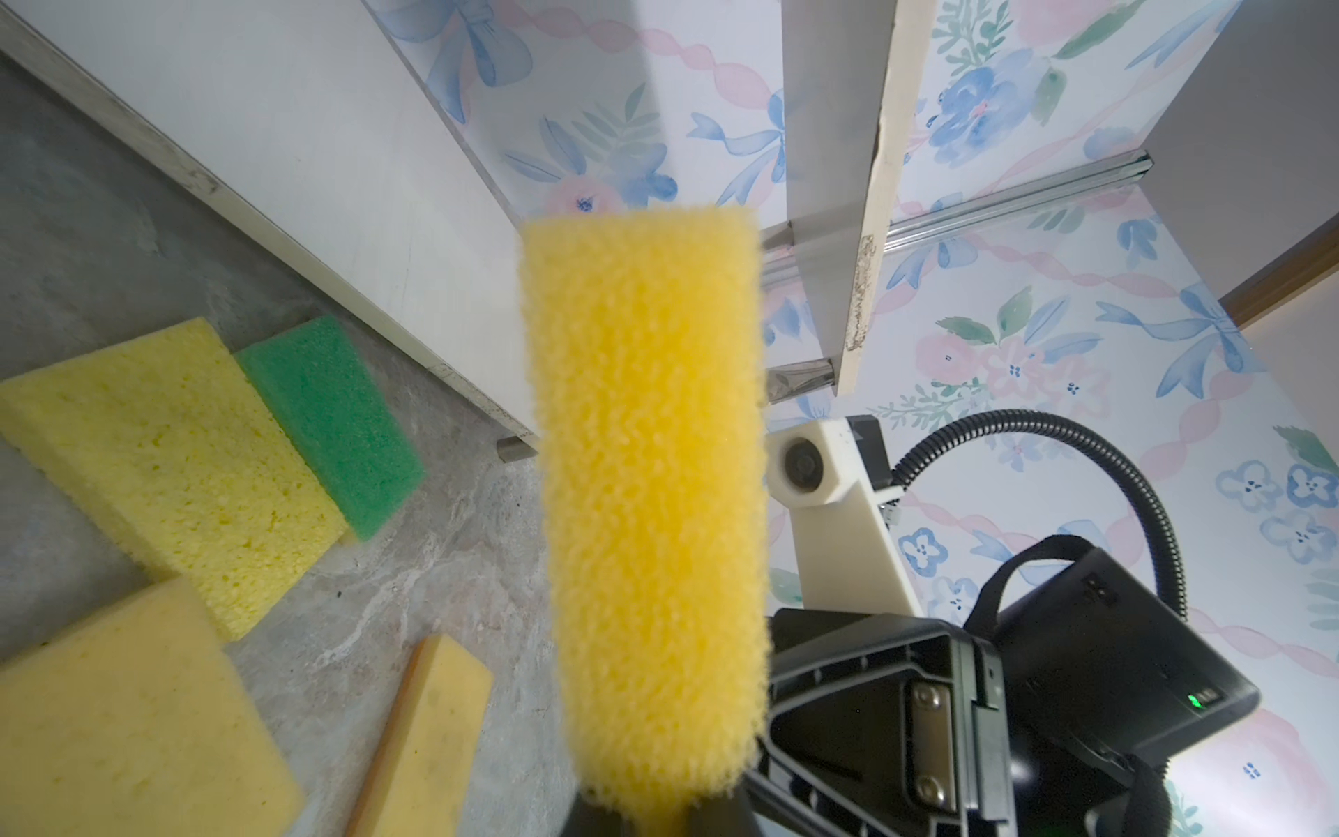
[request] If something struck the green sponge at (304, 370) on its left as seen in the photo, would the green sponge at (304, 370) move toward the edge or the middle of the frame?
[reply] the middle
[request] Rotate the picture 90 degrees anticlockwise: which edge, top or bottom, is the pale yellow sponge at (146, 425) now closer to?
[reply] bottom
